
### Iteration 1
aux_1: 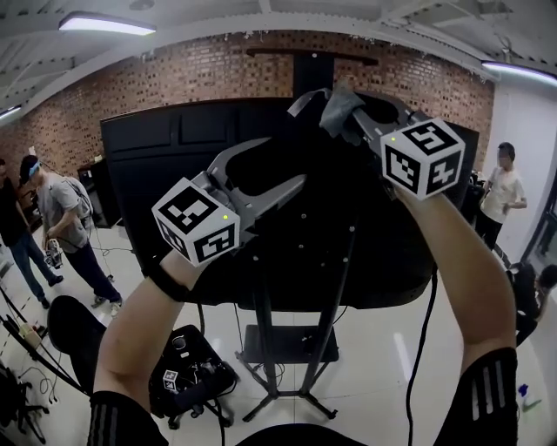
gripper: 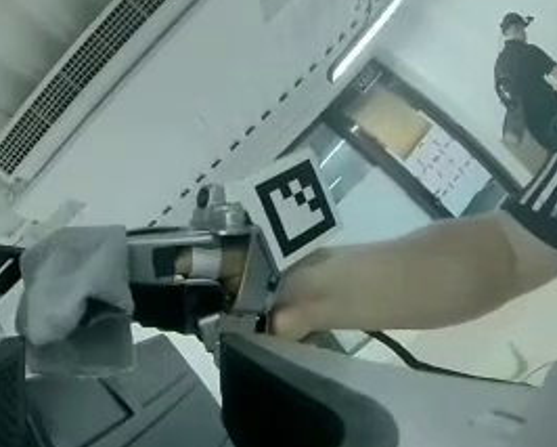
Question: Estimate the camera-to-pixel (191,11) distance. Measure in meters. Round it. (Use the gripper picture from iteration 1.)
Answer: 1.1

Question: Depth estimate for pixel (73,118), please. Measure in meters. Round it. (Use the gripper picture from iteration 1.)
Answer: 1.1


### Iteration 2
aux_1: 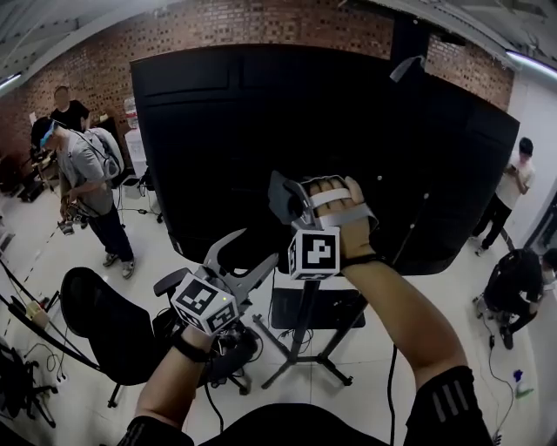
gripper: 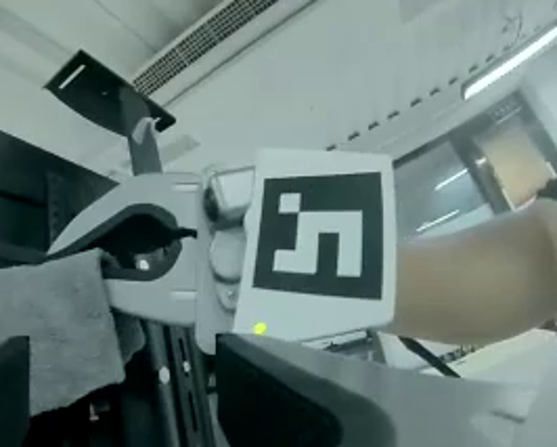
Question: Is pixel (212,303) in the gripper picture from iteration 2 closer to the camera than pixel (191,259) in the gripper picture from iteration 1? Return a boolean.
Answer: true

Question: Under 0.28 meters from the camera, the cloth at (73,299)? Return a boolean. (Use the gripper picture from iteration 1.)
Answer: true


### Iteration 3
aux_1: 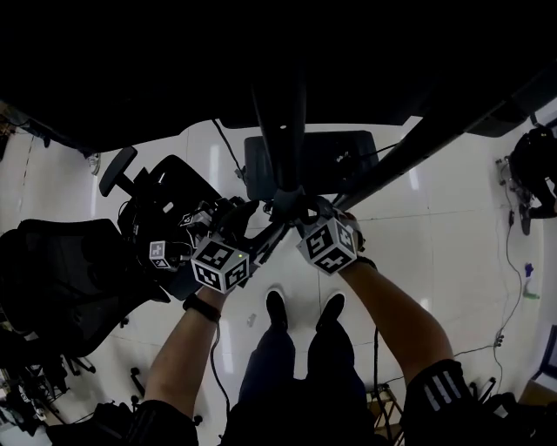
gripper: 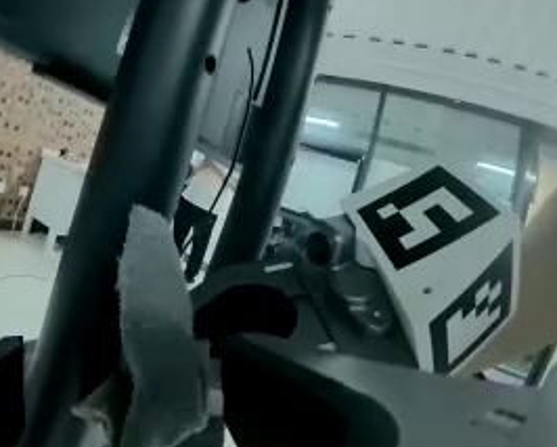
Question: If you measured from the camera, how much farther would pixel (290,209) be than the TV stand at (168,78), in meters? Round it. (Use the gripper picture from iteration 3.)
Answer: 3.9

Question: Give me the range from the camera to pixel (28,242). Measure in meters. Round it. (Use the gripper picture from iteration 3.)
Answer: 2.1

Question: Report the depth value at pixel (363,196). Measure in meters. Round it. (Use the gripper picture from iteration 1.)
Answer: 3.9

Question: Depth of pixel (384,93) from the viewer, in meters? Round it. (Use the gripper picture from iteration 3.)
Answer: 3.8

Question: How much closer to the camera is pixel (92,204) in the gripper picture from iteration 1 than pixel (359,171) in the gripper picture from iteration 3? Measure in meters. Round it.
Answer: 2.1

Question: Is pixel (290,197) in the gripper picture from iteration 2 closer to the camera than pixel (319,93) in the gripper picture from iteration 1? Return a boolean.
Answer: true

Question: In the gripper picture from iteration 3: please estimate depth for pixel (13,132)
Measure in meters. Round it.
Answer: 1.8

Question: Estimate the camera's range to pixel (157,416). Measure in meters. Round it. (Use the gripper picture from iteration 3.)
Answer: 0.1

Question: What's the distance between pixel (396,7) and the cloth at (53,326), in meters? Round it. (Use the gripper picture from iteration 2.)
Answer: 2.1

